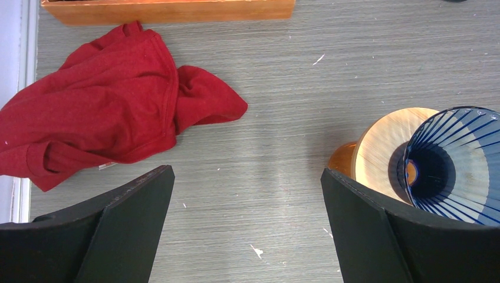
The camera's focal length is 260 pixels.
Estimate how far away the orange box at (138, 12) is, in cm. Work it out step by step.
Real size ≈ 34.4 cm
Edges: (49, 12), (292, 12)
Size in the image = 292 - 49 = 243 px
Depth = focal length * real size / size in the image = 260 * 34.4 / 243 = 36.8 cm
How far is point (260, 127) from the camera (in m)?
0.370
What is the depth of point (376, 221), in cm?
8.5
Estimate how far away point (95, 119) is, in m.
0.315
